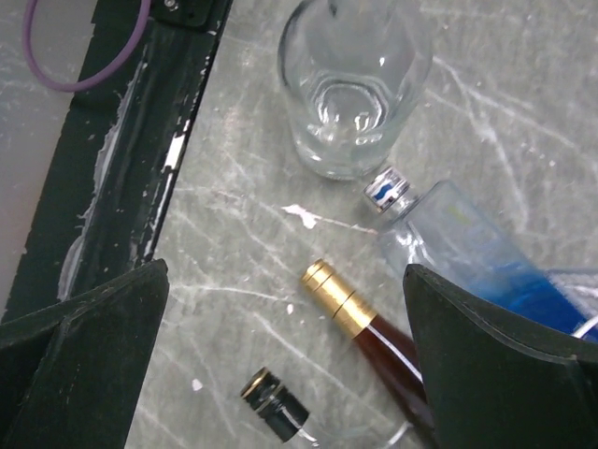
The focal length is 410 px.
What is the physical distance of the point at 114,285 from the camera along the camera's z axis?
11.7 cm

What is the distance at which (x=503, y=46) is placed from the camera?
367mm

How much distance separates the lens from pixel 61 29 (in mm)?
394

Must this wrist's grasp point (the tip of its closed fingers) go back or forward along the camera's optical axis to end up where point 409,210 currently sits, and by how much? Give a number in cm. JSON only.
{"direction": "forward", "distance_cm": 13.6}

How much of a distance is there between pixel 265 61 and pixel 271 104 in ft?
0.141

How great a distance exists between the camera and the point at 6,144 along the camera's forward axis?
387mm

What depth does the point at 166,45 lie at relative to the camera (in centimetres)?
38.6

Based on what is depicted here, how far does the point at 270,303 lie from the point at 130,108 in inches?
8.94

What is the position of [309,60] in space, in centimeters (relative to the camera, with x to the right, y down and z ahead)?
(0.6, -9.4, 23.1)

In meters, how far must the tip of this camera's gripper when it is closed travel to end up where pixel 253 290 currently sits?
0.219

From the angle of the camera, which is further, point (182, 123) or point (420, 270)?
point (182, 123)

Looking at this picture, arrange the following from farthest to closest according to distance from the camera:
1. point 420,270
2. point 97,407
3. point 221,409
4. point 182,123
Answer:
point 182,123 → point 221,409 → point 420,270 → point 97,407

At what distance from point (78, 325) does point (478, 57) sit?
39.1 cm

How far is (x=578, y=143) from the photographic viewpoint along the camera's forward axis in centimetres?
35.4

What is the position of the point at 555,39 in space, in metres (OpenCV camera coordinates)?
(0.233, -0.168, 0.364)

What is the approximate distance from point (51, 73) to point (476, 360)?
44.9 cm

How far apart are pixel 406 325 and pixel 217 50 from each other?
0.309m

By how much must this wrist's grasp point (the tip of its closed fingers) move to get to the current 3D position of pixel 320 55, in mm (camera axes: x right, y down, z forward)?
(18, -113, 79)

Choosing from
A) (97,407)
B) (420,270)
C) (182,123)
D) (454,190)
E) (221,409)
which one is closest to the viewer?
(97,407)

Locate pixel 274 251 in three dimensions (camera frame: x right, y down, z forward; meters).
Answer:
(-0.022, 0.024, 0.364)

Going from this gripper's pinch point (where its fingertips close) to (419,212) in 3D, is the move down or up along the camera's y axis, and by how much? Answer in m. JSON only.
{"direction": "up", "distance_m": 0.026}

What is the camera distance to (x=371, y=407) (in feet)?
1.136

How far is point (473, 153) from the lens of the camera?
14.17 inches

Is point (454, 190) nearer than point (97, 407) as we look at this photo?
No

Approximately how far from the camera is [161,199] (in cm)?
37.4

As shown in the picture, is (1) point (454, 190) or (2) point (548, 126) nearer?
(1) point (454, 190)
